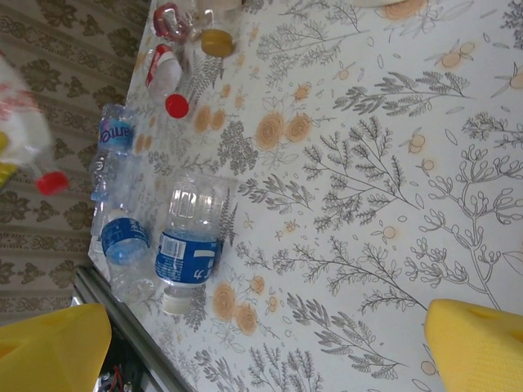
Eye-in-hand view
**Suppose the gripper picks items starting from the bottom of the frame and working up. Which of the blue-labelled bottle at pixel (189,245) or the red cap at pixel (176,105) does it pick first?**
the blue-labelled bottle

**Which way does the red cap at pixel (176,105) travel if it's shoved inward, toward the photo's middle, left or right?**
right

